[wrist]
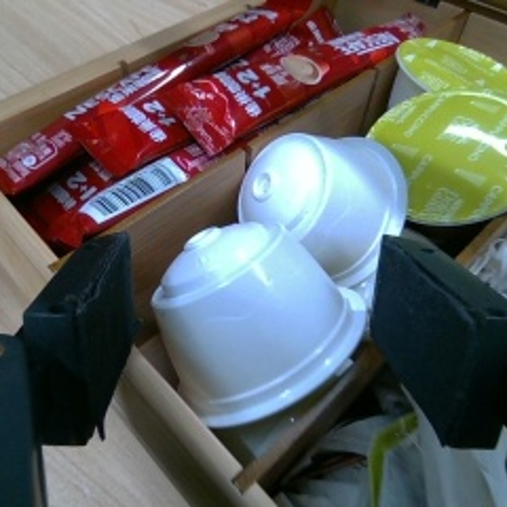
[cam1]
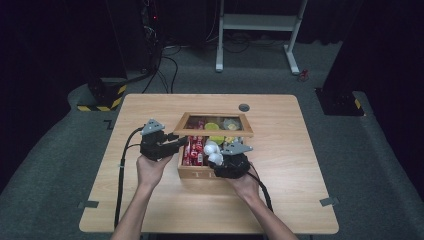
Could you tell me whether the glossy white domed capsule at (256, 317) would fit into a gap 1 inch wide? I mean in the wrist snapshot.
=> No
